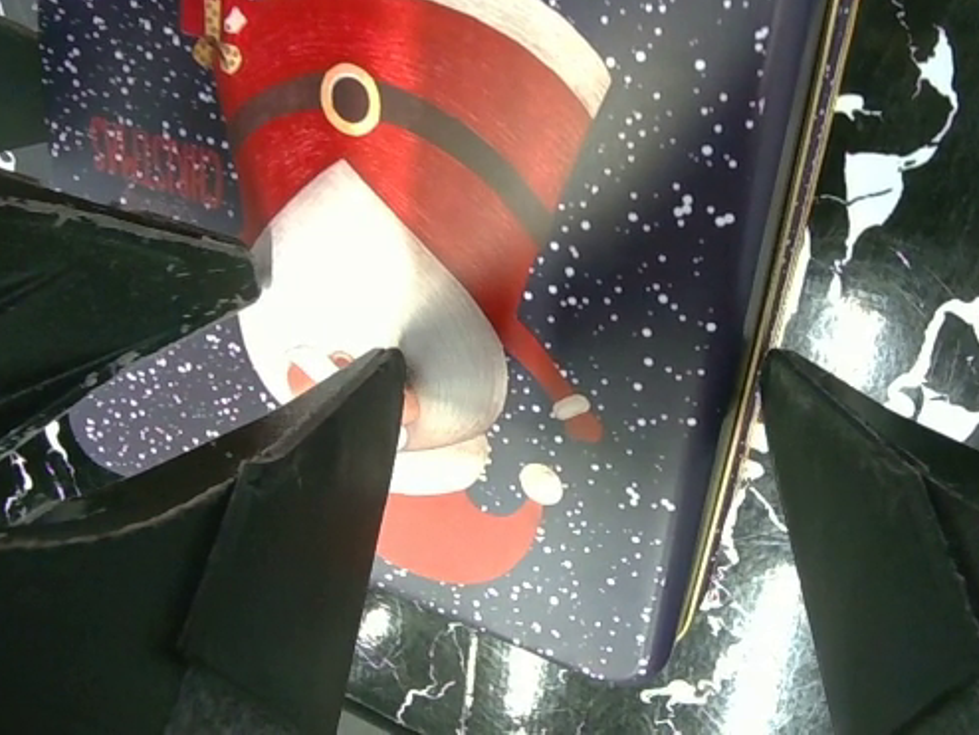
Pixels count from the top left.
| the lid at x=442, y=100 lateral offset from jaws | 23 millimetres left |
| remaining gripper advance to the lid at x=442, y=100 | 25 millimetres |
